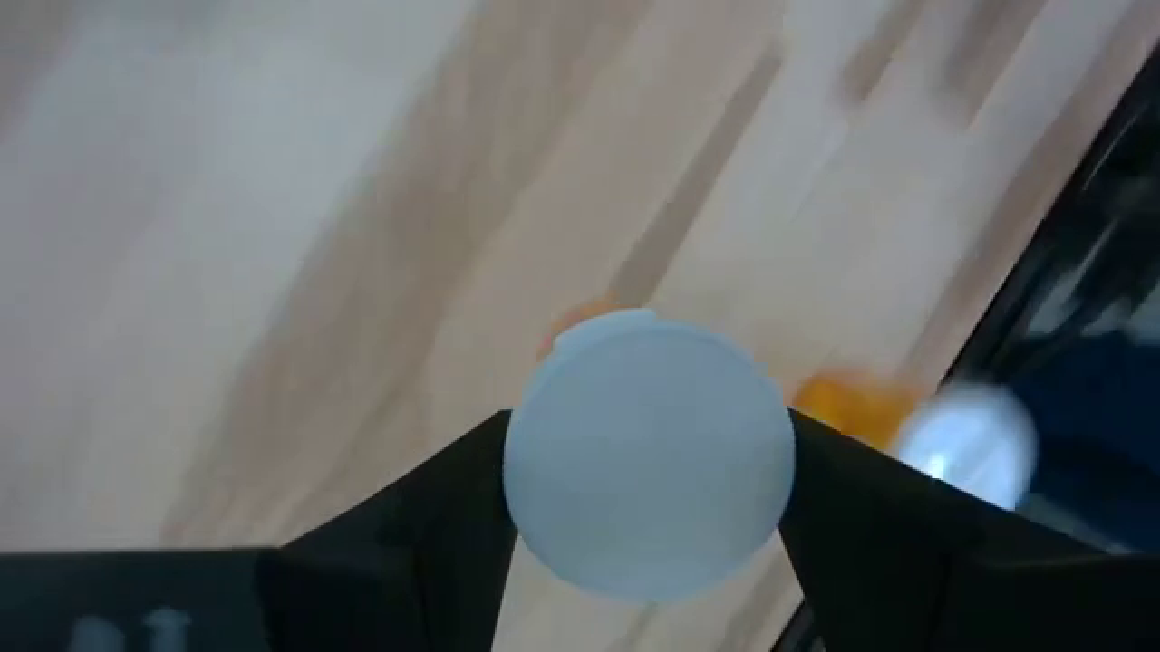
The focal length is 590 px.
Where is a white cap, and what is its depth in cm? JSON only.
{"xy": [649, 450], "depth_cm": 8.7}
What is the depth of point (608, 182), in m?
0.208
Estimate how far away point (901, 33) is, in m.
0.223
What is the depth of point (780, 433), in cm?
8.8
